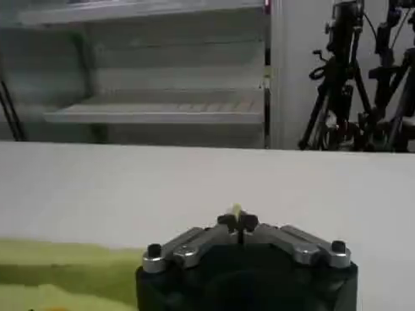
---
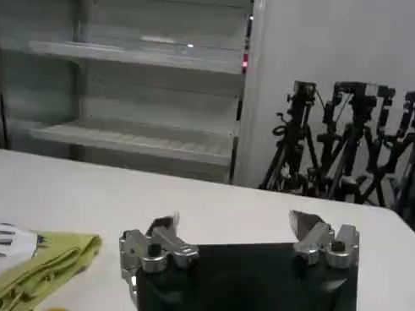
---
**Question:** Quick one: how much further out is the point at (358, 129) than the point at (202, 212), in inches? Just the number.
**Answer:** 23.7

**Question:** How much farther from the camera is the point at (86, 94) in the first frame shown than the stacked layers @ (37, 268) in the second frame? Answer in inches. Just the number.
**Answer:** 44.2

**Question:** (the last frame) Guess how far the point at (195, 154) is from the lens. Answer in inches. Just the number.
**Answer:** 45.6

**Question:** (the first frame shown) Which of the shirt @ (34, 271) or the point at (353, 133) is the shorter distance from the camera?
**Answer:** shirt @ (34, 271)

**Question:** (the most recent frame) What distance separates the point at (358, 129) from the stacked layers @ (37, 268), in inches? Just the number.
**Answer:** 47.1

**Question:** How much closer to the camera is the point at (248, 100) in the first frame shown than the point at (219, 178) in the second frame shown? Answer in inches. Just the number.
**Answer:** 15.9

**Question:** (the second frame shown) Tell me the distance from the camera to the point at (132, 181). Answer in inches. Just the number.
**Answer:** 26.2

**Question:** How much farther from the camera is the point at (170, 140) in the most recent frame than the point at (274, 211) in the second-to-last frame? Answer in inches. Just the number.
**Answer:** 38.6

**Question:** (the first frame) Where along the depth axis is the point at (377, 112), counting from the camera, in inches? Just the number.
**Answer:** 37.0

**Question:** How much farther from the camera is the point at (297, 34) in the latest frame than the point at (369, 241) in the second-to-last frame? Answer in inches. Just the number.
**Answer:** 45.3

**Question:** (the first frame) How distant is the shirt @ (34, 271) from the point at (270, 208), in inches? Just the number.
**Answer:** 10.5

